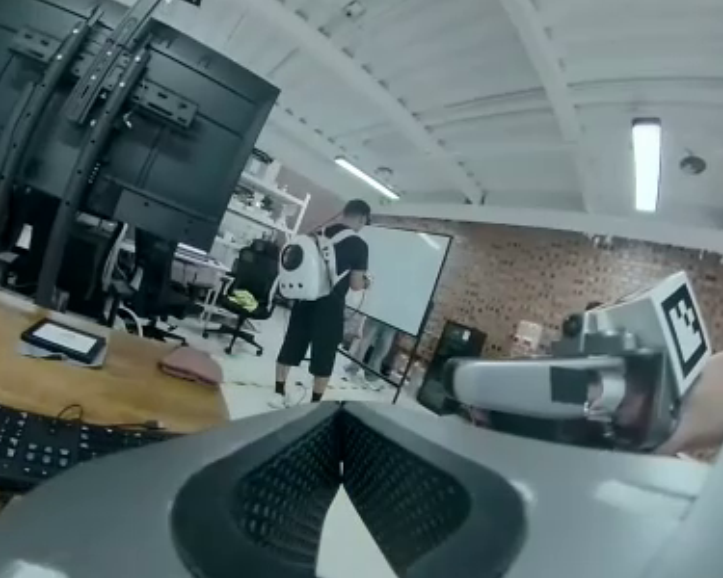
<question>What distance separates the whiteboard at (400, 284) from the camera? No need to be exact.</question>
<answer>Somewhere near 100 in.</answer>
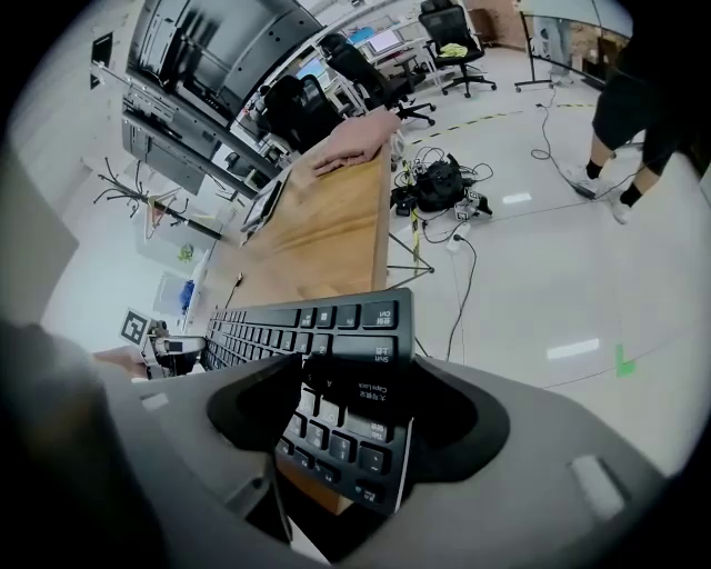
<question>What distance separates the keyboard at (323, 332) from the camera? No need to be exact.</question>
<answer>Somewhere near 4 in.</answer>
